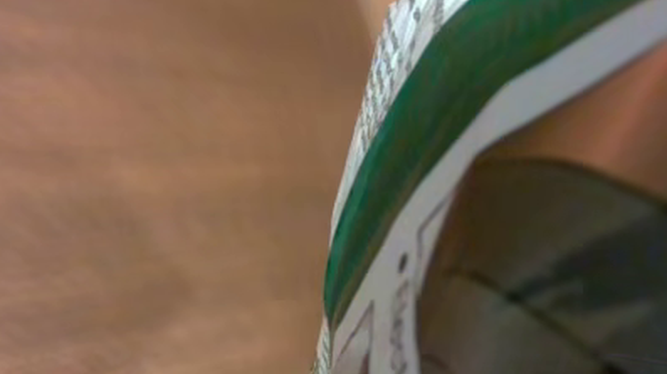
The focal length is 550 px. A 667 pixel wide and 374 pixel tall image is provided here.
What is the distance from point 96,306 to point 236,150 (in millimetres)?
111

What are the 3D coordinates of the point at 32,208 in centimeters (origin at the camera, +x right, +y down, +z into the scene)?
(-12.2, 0.9, 22.8)

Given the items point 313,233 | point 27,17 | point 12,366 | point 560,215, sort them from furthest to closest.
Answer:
point 313,233 > point 27,17 > point 12,366 > point 560,215

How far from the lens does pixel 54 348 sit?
213mm

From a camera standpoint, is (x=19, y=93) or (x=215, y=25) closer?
(x=19, y=93)

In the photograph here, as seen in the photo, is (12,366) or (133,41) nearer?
(12,366)

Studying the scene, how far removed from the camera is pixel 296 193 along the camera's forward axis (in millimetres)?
318

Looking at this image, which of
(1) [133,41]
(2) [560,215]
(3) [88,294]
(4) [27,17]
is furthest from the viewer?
(1) [133,41]

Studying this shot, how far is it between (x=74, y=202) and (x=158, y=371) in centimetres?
8.1

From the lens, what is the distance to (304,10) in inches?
15.01

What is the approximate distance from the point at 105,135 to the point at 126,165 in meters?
0.017

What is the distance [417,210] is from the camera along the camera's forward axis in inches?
2.98

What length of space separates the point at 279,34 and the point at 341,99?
5.8 centimetres

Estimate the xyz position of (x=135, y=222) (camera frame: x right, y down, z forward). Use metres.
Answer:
(-0.090, 0.016, 0.252)

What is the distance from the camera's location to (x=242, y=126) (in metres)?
0.311

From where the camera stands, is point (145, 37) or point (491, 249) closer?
point (491, 249)

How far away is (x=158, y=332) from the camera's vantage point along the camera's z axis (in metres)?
0.240

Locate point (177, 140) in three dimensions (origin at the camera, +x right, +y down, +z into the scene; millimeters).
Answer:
(-78, -23, 282)

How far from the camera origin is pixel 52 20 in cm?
26.4

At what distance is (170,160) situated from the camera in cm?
27.6

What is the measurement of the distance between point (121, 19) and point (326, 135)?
0.131 m

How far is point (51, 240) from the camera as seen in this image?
22.8cm

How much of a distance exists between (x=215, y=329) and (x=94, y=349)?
0.054m
